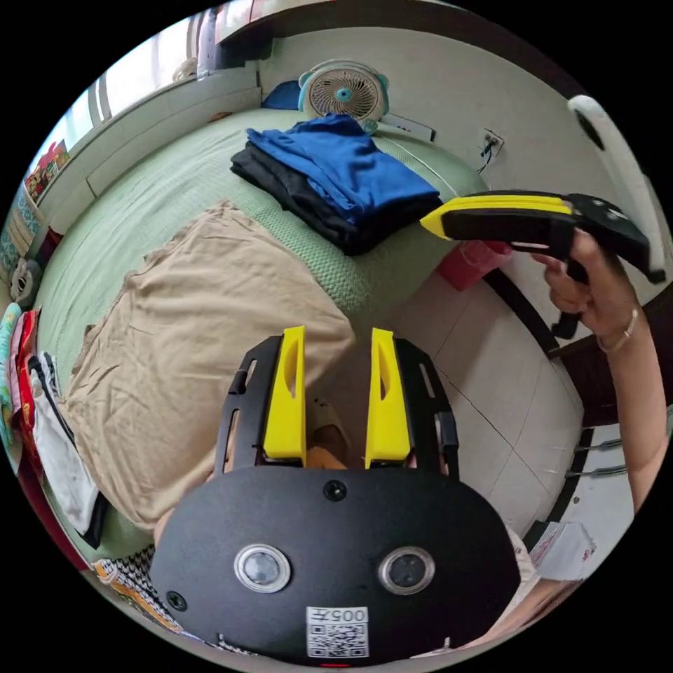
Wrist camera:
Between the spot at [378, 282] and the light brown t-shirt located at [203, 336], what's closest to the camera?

light brown t-shirt located at [203, 336]

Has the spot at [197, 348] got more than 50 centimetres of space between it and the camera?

no

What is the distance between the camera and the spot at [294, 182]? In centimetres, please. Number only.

23.6

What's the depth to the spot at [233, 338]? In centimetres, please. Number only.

23.7

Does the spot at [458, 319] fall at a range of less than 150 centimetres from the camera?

yes

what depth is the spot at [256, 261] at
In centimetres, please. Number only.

26.7

